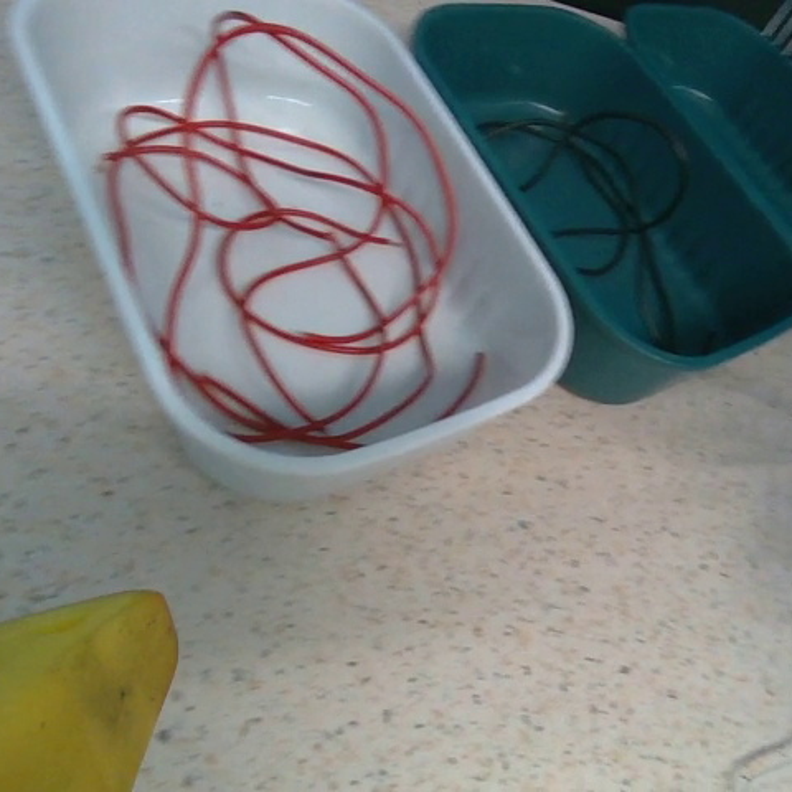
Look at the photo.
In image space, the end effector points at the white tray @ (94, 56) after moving up.
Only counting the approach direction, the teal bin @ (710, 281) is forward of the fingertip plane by 32 cm.
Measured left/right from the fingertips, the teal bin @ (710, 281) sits 13 cm right.
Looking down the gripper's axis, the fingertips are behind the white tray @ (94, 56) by 24 cm.
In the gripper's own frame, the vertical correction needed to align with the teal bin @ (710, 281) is 5 cm down.
